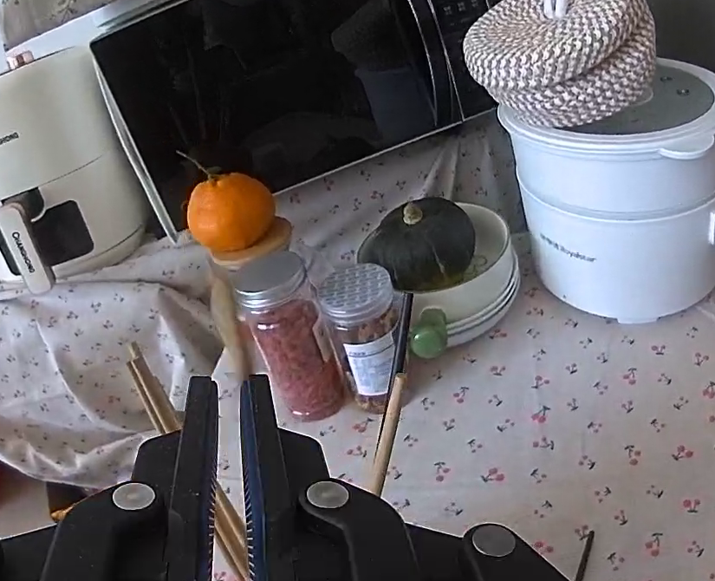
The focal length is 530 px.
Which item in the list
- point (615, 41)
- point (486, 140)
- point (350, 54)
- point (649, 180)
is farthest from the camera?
point (486, 140)

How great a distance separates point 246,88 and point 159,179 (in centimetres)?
13.9

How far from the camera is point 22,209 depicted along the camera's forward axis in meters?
0.511

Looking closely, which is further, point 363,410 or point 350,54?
point 350,54

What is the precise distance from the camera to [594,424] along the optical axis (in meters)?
0.384

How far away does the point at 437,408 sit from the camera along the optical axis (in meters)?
0.446

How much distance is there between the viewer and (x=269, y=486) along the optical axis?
0.082 meters

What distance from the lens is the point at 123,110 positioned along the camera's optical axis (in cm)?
49.3

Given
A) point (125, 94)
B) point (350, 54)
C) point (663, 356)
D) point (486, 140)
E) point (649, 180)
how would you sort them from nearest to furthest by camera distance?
point (649, 180) < point (663, 356) < point (125, 94) < point (350, 54) < point (486, 140)

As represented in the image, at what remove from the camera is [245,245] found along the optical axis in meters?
0.483

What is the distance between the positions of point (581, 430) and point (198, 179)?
0.455 metres

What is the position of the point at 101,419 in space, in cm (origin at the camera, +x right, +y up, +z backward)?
(-33.6, -18.0, -64.6)

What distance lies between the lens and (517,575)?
0.219 feet

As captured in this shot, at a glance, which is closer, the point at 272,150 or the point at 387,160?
the point at 272,150

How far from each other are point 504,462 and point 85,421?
0.546 meters

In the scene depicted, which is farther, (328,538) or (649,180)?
(649,180)

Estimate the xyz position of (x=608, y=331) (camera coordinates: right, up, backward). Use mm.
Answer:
(235, -40, -455)

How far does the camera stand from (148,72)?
48.4 centimetres

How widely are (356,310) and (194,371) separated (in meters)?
0.330

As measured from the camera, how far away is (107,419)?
652mm

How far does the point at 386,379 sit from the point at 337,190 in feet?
0.963

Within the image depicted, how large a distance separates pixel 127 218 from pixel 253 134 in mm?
220

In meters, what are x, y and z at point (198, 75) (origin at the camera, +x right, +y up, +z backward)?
(-0.159, 0.223, -0.504)
